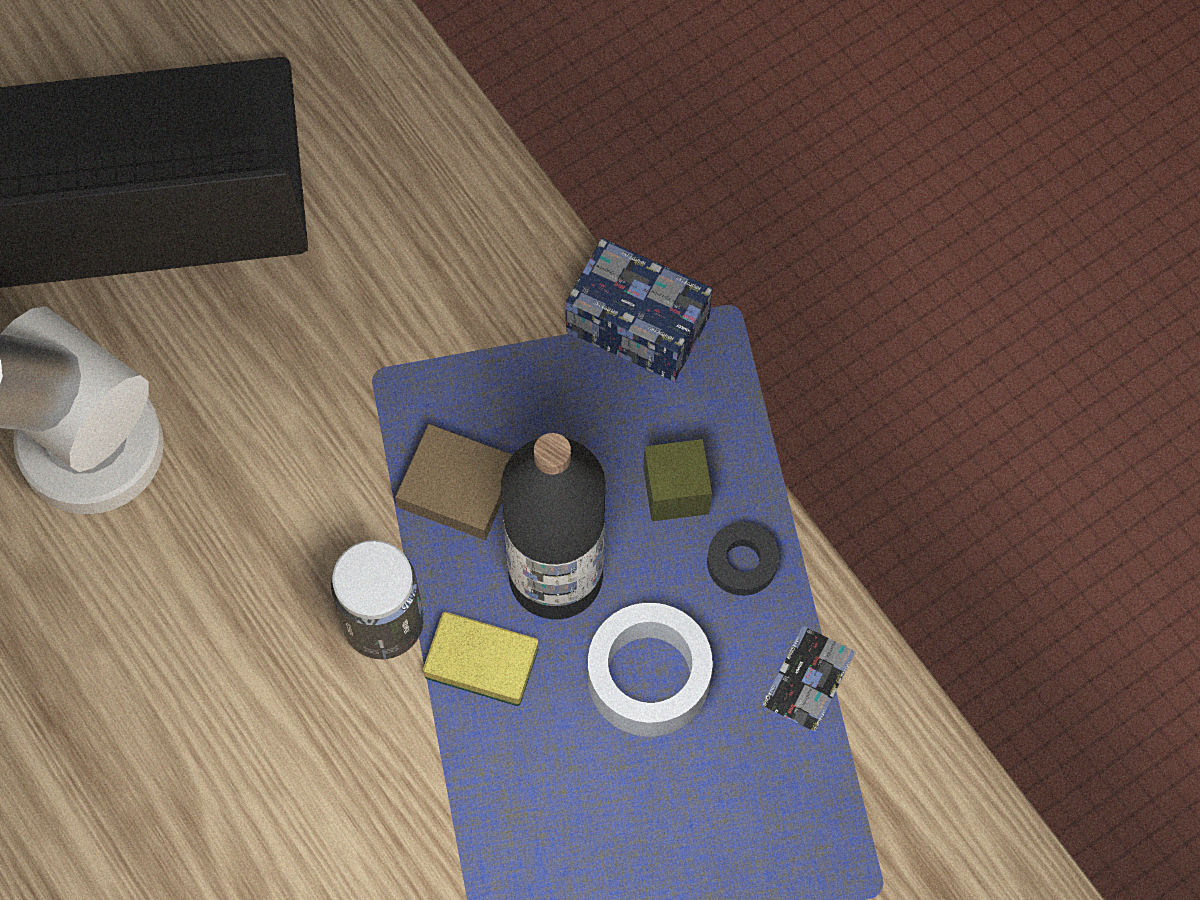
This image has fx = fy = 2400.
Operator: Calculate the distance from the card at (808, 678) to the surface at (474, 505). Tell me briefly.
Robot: ~0.35 m
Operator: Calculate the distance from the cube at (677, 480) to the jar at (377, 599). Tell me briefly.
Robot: ~0.31 m
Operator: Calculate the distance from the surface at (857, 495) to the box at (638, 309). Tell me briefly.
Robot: ~0.75 m
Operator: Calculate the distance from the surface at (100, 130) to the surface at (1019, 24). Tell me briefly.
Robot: ~1.34 m
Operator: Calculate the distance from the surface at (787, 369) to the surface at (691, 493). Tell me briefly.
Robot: ~0.81 m
